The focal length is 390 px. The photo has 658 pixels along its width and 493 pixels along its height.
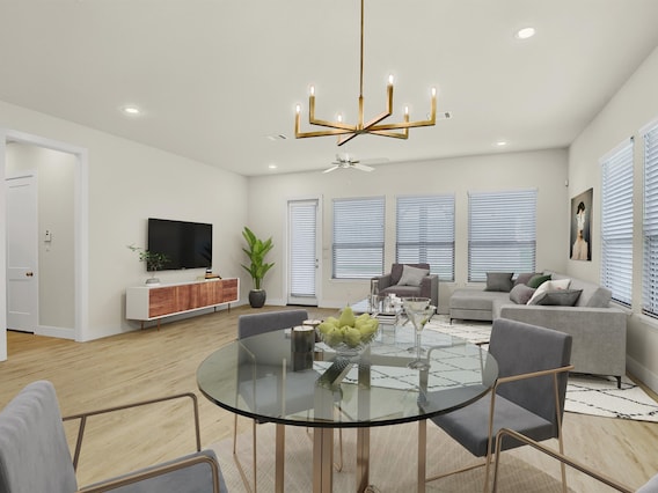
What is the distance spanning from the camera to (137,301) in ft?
17.6

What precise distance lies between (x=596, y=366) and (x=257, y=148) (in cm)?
507

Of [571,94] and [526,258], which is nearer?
[571,94]

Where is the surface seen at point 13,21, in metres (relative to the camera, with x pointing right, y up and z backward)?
(-2.19, 1.57, -2.74)

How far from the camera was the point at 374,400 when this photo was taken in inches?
46.6

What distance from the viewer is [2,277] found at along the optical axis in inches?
163

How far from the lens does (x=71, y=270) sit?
5072 mm

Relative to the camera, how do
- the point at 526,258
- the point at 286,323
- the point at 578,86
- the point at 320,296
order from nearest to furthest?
the point at 286,323 < the point at 578,86 < the point at 526,258 < the point at 320,296

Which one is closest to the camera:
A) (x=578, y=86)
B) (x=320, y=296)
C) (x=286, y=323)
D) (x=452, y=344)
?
(x=452, y=344)

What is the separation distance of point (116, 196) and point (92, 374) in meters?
2.69

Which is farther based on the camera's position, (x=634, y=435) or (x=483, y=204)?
(x=483, y=204)

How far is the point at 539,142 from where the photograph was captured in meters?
5.75

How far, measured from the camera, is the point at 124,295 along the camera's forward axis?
550 cm

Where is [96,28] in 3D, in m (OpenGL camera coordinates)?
(-1.66, 1.57, -2.82)

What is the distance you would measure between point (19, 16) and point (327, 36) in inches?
83.1

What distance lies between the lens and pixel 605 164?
168 inches

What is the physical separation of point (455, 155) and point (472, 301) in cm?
253

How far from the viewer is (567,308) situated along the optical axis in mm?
3325

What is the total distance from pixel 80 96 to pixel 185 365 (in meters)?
2.94

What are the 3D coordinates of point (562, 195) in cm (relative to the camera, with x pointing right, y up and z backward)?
(368, 81, -611)

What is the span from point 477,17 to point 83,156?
472 cm

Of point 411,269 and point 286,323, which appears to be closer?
point 286,323

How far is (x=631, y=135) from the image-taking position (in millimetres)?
3484
